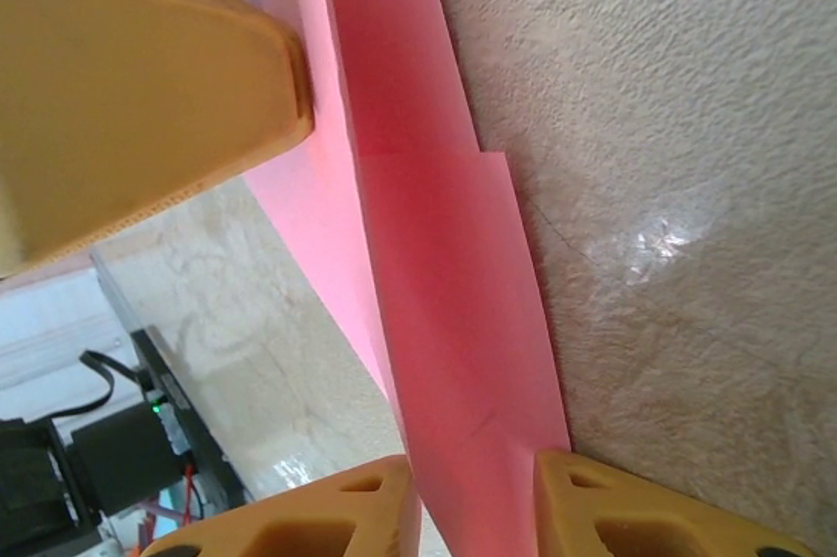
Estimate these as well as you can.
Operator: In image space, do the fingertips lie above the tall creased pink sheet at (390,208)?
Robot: no
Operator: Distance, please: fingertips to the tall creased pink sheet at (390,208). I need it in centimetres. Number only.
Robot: 4.5
